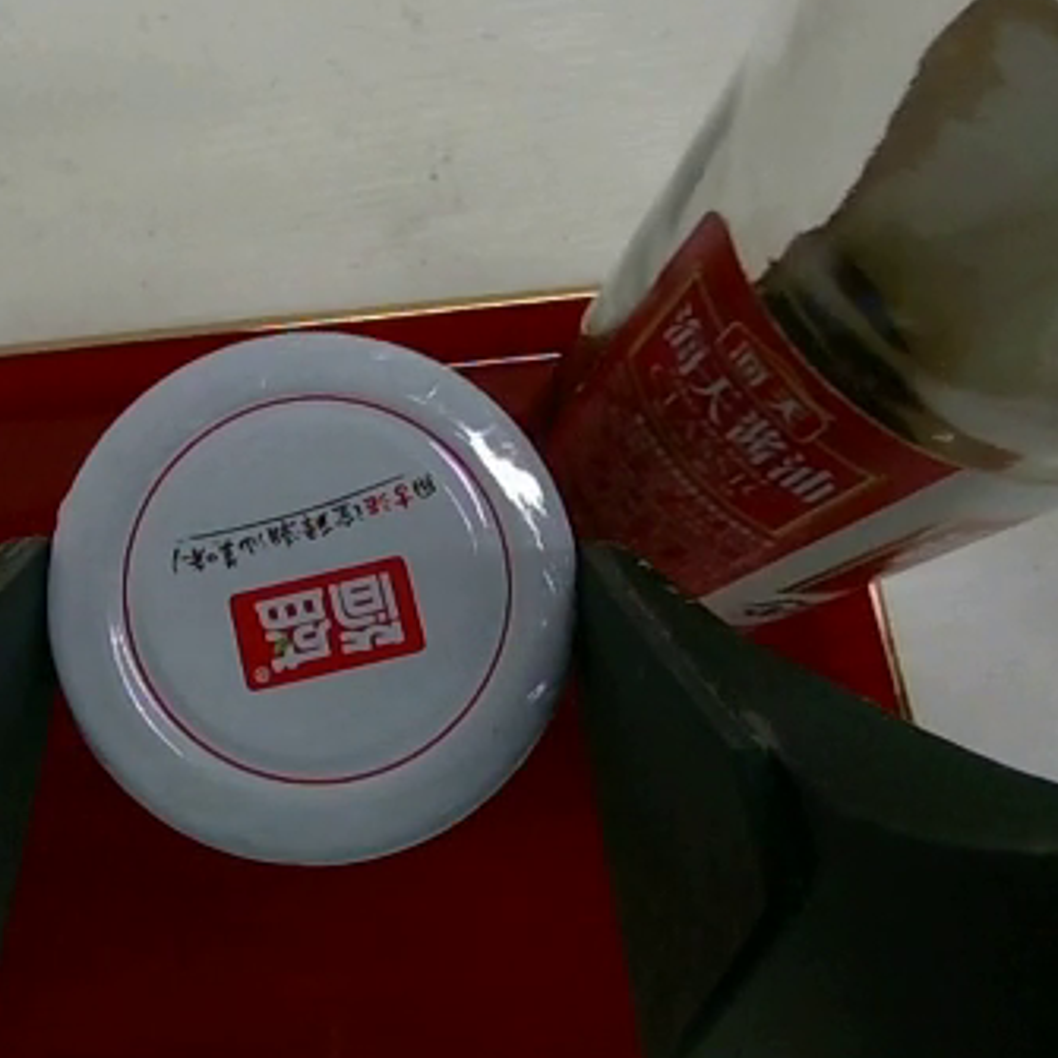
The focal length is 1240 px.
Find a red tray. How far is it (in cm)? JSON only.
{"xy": [210, 1015], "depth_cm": 24.2}
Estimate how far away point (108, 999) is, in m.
0.24
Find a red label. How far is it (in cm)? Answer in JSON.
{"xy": [345, 620], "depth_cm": 14.0}
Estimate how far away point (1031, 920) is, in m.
0.05
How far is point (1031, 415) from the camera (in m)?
0.11
